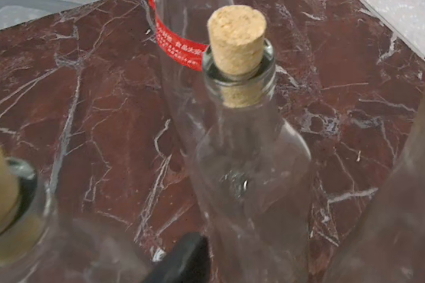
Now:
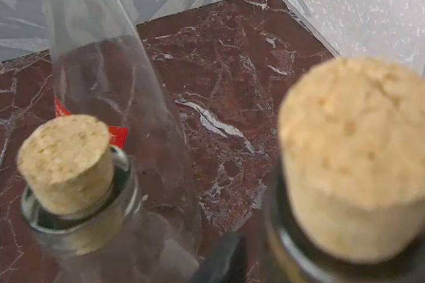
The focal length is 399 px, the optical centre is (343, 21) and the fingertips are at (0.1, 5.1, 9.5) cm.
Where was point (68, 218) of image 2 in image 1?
[236, 78]
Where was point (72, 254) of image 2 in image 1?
[236, 107]
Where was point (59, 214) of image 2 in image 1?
[232, 74]
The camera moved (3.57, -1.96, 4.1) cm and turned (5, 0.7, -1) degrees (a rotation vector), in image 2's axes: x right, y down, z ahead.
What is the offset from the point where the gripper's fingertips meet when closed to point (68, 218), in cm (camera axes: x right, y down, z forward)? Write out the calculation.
Same point in image 1: (236, 78)
Lens distortion: small
Without the rotation = (236, 78) rotated by (-5, -0.7, 1) degrees = (228, 112)
Disparity in x = 228 − 68 = 160 px
Pixels from centre = 228 − 343 = -115 px
Depth = (focal length × move right − pixels from centre × move ahead) ÷ disparity = (399 × 3.57 − (-115) × 4.1) ÷ 160 = (1424.43 − (-471.5)) ÷ 160 = 1895.93 ÷ 160 = 11.8 cm
Right of the camera ≈ -8.2 cm
Down from the camera ≈ 5.4 cm
Offset = (right, down, depth) − fingertips = (-8.2, 5.4, 11.8) − (0.1, 5.1, 9.5) = (-8.3, 0.3, 2.3) cm
Between the fingers? no
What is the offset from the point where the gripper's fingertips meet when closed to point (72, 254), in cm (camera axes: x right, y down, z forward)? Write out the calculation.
Same point in image 1: (236, 107)
Lens distortion: small
Without the rotation = (236, 107) rotated by (-5, -0.7, 1) degrees = (226, 143)
Disparity in x = 226 − 72 = 154 px
Pixels from centre = 226 − 343 = -117 px
Depth = (focal length × move right − pixels from centre × move ahead) ÷ disparity = (399 × 3.57 − (-117) × 4.1) ÷ 154 = (1424.43 − (-479.7)) ÷ 154 = 1904.13 ÷ 154 = 12.4 cm
Right of the camera ≈ -8.5 cm
Down from the camera ≈ 6.8 cm
Offset = (right, down, depth) − fingertips = (-8.5, 6.8, 12.4) − (0.1, 5.1, 9.5) = (-8.6, 1.7, 2.9) cm
Between the fingers? no
